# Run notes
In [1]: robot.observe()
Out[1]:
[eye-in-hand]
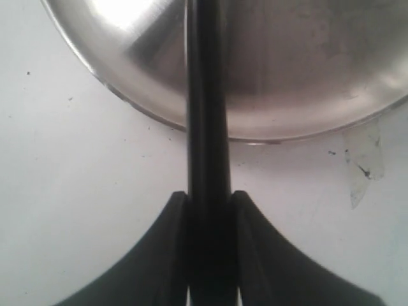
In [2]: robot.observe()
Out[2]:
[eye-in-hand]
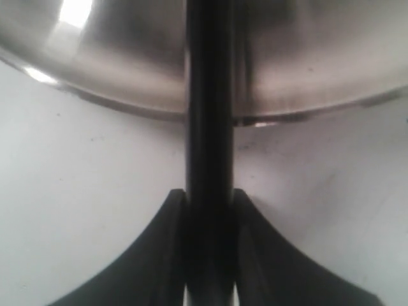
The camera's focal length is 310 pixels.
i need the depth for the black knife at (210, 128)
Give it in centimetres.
9.7

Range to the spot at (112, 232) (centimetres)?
13.7

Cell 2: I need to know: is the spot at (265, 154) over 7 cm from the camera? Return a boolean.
True

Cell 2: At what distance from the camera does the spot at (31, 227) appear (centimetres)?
14.3

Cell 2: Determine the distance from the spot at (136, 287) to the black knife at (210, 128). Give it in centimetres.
4.9

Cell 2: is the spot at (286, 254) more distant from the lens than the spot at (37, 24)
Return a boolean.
False

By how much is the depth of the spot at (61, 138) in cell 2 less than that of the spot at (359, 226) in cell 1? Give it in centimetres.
6.5

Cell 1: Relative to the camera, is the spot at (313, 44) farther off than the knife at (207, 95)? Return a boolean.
True

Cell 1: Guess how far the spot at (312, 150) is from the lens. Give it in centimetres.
18.7

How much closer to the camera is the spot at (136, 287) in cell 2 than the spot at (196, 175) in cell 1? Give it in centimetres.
3.9

